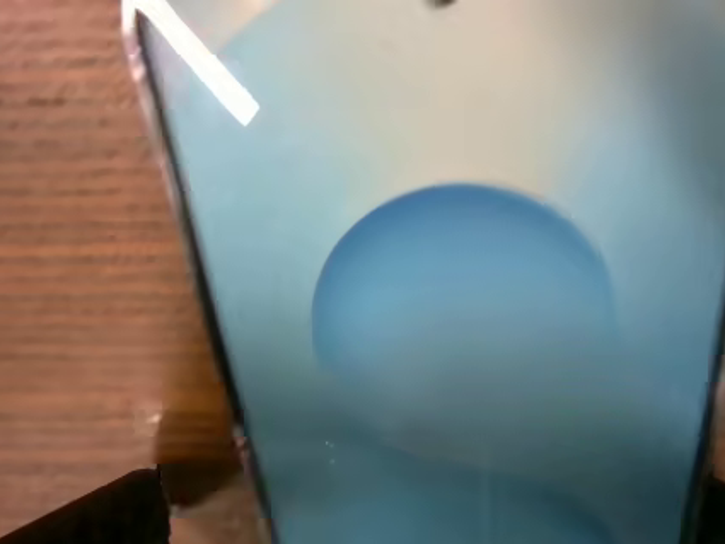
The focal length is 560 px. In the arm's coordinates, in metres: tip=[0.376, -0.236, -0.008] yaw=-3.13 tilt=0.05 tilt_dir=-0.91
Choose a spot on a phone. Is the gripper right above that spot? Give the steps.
Phone: at (466, 169)
Spot straight below the gripper: (430, 500)
Gap right in the image ≈ 0.005 m
Gap up in the image ≈ 0.057 m
Image right, in the arm's axes = (cos(yaw), sin(yaw)) = (cos(-3.13), sin(-3.13)) = (-1.000, -0.012)
Image up, in the arm's axes = (-sin(yaw), cos(yaw)) = (0.012, -1.000)
Move = gap right · image right + gap up · image up = 0.005 · (-1.000, -0.012) + 0.057 · (0.012, -1.000) = (-0.004, -0.057) m
New position = tip + move = (0.376, -0.236) + (-0.004, -0.057) = (0.372, -0.293) m
Distance to move = √((-0.004)² + (-0.057)²) = 0.057 m
Lined up (within 0.02 m)? 0.057 ≥ 0.02, so no
